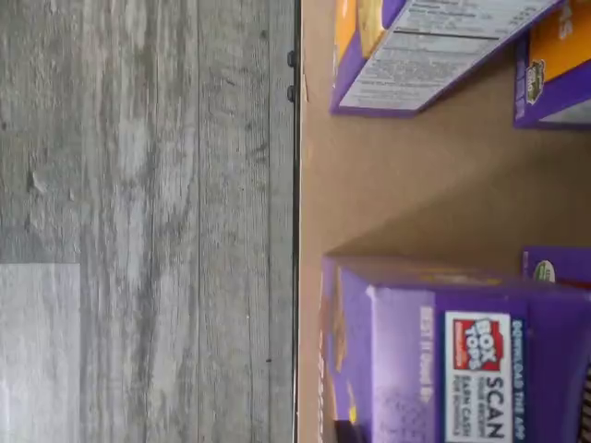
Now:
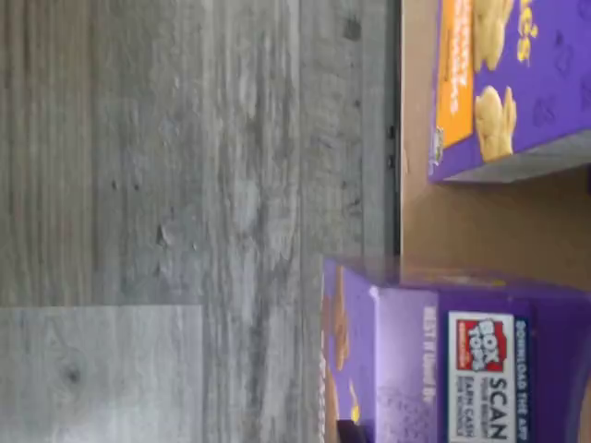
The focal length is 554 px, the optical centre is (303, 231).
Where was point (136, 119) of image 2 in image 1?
[4, 47]
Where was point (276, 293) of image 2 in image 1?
[169, 251]
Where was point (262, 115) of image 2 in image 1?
[153, 45]
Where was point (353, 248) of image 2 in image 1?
[259, 199]
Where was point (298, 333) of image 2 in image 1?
[194, 296]
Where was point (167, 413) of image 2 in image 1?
[39, 387]
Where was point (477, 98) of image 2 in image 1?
out of view
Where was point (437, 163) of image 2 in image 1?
[334, 86]
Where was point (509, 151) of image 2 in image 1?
[380, 28]
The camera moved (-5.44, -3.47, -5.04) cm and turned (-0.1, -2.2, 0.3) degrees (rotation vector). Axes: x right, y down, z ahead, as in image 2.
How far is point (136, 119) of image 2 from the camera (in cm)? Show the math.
In image 1: (4, 47)
Lens distortion: small
Without the rotation = (4, 47) rotated by (0.1, 2.2, -0.3) degrees = (30, 51)
Parallax in x = 30 − 136 = -106 px
Pixels from centre = 30 − 303 = -273 px
Depth = (focal length × move right − pixels from centre × move ahead) ÷ parallax = (554 × (-5.44) − (-273) × (-5.04)) ÷ (-106) = (-3013.76 − 1375.92) ÷ (-106) = -4389.68 ÷ (-106) = 41.4 cm
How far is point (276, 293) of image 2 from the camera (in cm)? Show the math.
In image 1: (169, 251)
Lens distortion: small
Without the rotation = (169, 251) rotated by (0.1, 2.2, -0.3) degrees = (191, 251)
Parallax in x = 191 − 276 = -85 px
Pixels from centre = 191 − 303 = -112 px
Depth = (focal length × move right − pixels from centre × move ahead) ÷ parallax = (554 × (-5.44) − (-112) × (-5.04)) ÷ (-85) = (-3013.76 − 564.48) ÷ (-85) = -3578.24 ÷ (-85) = 42.1 cm
